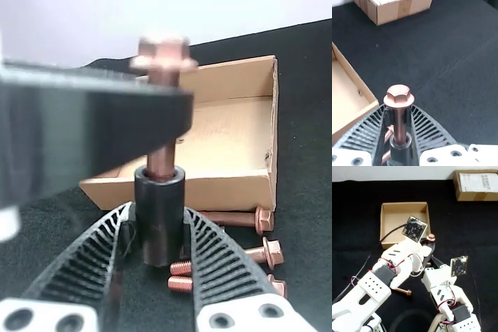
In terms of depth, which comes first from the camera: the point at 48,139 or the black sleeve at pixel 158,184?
The point at 48,139.
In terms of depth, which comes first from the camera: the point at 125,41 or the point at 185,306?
The point at 185,306.
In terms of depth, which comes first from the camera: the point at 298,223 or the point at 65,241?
The point at 298,223.
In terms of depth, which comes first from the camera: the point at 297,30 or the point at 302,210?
The point at 302,210.
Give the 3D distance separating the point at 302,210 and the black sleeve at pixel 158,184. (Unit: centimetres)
Roughly 16.5 cm.
